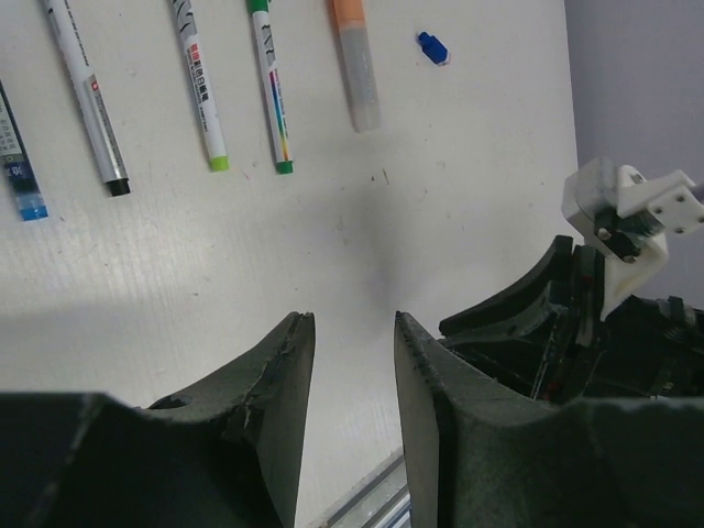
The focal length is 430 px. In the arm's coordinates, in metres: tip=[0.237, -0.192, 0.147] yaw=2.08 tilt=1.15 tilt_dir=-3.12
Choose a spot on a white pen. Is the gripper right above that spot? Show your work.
White pen: at (101, 134)
Going straight down, the gripper lands at: (186, 309)
Gap right in the image ~ -0.049 m
Gap up in the image ~ 0.084 m
Image right, in the arm's axes = (cos(yaw), sin(yaw)) = (cos(2.08), sin(2.08)) = (-0.487, 0.873)
Image up, in the arm's axes = (-sin(yaw), cos(yaw)) = (-0.873, -0.487)
Move = gap right * image right + gap up * image up = -0.049 * (-0.487, 0.873) + 0.084 * (-0.873, -0.487) = (-0.049, -0.084) m
Goal = tip + move = (0.237, -0.192) + (-0.049, -0.084) = (0.188, -0.276) m
Distance to move = sqrt((-0.049)**2 + (-0.084)**2) = 0.097 m
Lined up (within 0.02 m)? 0.097 >= 0.02, so no
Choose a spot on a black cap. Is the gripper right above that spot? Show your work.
Black cap: at (118, 187)
Going straight down, the gripper lands at: (186, 309)
Gap right in the image ~ -0.041 m
Gap up in the image ~ 0.060 m
Image right, in the arm's axes = (cos(yaw), sin(yaw)) = (cos(2.08), sin(2.08)) = (-0.487, 0.873)
Image up, in the arm's axes = (-sin(yaw), cos(yaw)) = (-0.873, -0.487)
Move = gap right * image right + gap up * image up = -0.041 * (-0.487, 0.873) + 0.060 * (-0.873, -0.487) = (-0.032, -0.065) m
Goal = tip + move = (0.237, -0.192) + (-0.032, -0.065) = (0.205, -0.257) m
Distance to move = sqrt((-0.032)**2 + (-0.065)**2) = 0.072 m
Lined up (within 0.02 m)? 0.072 >= 0.02, so no
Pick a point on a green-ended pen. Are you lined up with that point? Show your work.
Green-ended pen: at (260, 15)
Going straight down, the gripper lands at: (186, 309)
Gap right in the image ~ 0.033 m
Gap up in the image ~ 0.181 m
Image right, in the arm's axes = (cos(yaw), sin(yaw)) = (cos(2.08), sin(2.08)) = (-0.487, 0.873)
Image up, in the arm's axes = (-sin(yaw), cos(yaw)) = (-0.873, -0.487)
Move = gap right * image right + gap up * image up = 0.033 * (-0.487, 0.873) + 0.181 * (-0.873, -0.487) = (-0.174, -0.059) m
Goal = tip + move = (0.237, -0.192) + (-0.174, -0.059) = (0.063, -0.251) m
Distance to move = sqrt((-0.174)**2 + (-0.059)**2) = 0.184 m
Lined up (within 0.02 m)? 0.184 >= 0.02, so no
